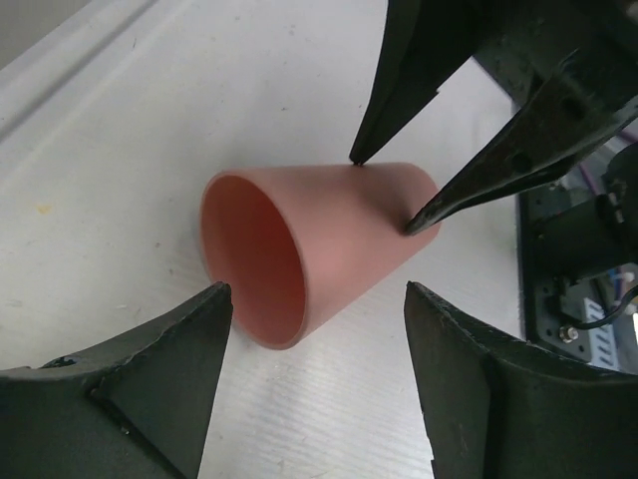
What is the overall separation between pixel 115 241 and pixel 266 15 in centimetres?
23.4

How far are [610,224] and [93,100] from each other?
0.38m

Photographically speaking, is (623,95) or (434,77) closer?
(623,95)

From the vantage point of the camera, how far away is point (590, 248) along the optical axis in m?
0.32

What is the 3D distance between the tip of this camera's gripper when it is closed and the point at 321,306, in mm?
9

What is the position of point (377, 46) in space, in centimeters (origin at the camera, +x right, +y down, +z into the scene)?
(5.6, -19.2, 37.8)

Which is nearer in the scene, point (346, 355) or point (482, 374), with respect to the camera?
point (482, 374)

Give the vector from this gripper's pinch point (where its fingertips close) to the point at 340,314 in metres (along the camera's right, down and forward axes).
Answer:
(0.013, 0.026, 0.095)

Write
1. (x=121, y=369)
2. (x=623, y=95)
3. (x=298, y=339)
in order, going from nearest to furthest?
(x=121, y=369)
(x=623, y=95)
(x=298, y=339)

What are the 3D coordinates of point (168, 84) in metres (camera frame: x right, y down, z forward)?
(-0.098, -0.104, 0.253)

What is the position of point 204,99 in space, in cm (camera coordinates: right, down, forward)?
(-7.7, -9.7, 26.2)

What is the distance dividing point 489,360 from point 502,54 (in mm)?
136

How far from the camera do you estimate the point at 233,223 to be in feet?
0.66

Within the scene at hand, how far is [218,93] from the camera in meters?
0.27

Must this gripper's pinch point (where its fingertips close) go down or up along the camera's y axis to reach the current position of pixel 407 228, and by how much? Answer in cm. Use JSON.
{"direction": "up", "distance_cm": 2.6}

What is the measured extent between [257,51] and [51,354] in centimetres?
24.8

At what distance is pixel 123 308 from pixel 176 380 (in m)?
0.12

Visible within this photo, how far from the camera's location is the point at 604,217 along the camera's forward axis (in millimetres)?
313

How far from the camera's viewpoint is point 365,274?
17.8 cm

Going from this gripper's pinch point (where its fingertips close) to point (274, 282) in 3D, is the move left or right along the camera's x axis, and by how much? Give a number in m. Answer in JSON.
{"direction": "left", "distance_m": 0.024}

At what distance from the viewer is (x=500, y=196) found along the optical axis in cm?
19.0

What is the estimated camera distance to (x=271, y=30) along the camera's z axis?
0.32m

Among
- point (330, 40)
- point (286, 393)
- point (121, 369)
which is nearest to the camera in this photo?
point (121, 369)

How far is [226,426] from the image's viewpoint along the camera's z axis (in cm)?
19.1

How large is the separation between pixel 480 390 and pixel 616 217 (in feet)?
0.98

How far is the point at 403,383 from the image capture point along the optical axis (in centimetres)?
24.5
